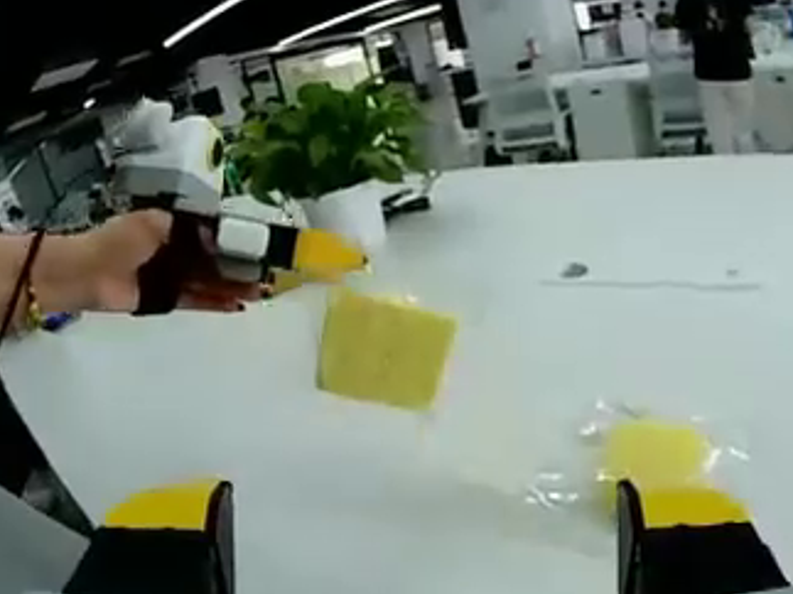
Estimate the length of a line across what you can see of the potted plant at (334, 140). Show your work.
Physical size ~ 23.3 cm
Endpoints: (304, 205), (359, 87)
Size in pixels = sqrt((359 - 304)**2 + (205 - 87)**2) = 130 px
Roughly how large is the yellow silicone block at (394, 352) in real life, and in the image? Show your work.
Physical size ~ 8.6 cm
Endpoints: (321, 336), (446, 364)
Size in pixels = sqrt((446 - 321)**2 + (364 - 336)**2) = 128 px
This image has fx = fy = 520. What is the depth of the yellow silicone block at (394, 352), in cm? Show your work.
Distance = focal length * physical size / size in pixels = 520 * 8.6 / 128 = 34.9 cm
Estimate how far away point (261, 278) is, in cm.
34.0
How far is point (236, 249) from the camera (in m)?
0.314
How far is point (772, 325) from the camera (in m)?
0.442
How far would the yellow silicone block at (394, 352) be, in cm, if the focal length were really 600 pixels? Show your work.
Distance = focal length * physical size / size in pixels = 600 * 8.6 / 128 = 40.3 cm
